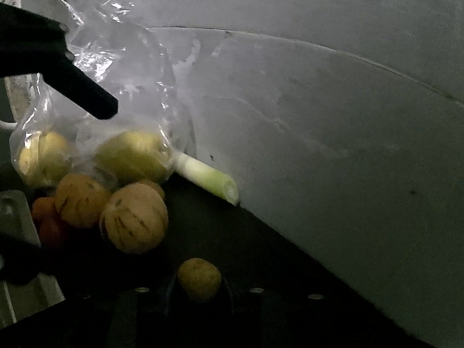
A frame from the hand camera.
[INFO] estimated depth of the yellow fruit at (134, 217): 160 mm.
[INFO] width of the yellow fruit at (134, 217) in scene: 44 mm.
